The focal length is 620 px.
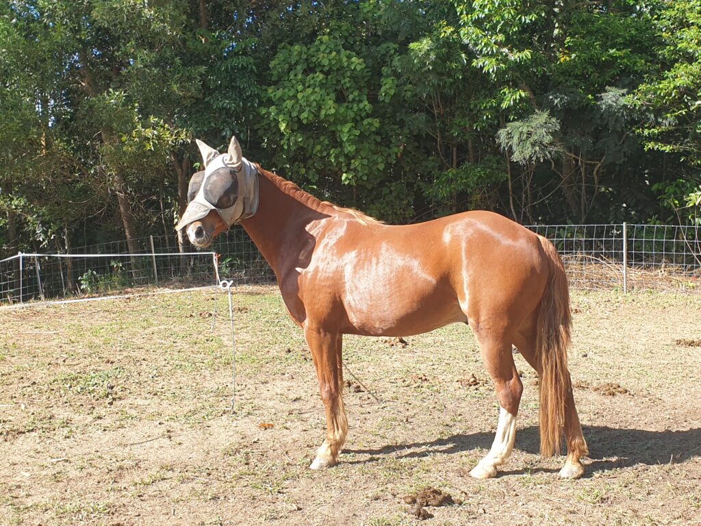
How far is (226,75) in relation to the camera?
1233cm

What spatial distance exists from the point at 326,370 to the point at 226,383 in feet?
6.99

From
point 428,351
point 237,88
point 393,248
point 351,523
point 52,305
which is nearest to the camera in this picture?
point 351,523

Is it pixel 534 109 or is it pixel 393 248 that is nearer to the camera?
pixel 393 248

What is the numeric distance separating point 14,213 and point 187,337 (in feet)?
25.7

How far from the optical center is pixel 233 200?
154 inches

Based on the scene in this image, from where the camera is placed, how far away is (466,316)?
12.5 ft

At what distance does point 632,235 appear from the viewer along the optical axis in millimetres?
12352

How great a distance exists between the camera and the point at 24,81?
1121 cm

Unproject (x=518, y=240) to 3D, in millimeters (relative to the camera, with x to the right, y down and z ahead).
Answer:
(992, -135, 3645)

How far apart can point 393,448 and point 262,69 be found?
10.3 metres

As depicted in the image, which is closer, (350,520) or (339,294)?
(350,520)

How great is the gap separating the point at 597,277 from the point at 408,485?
27.6 feet

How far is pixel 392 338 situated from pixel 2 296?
393 inches

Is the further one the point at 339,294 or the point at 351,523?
the point at 339,294

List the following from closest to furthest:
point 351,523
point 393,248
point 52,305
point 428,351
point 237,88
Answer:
point 351,523 < point 393,248 < point 428,351 < point 52,305 < point 237,88

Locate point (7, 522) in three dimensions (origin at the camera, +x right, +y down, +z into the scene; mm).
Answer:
(-1838, 1390, 3311)

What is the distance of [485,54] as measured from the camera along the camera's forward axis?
36.8ft

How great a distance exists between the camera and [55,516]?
11.1 feet

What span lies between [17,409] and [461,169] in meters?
9.54

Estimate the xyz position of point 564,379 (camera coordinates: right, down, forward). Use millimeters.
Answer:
(1285, 701, 3707)

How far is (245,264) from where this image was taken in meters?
13.1

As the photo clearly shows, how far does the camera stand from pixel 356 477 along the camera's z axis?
380 cm
